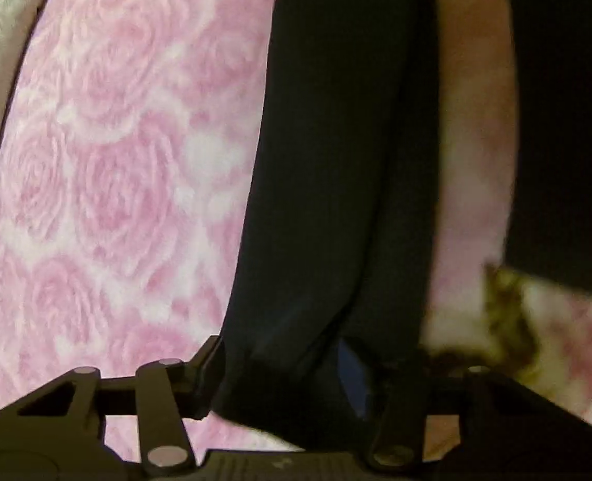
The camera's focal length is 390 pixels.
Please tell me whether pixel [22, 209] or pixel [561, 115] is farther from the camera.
pixel [22, 209]
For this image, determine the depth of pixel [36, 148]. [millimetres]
around 308 mm
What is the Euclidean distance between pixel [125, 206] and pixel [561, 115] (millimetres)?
around 250 mm
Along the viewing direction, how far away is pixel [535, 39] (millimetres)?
around 125 mm
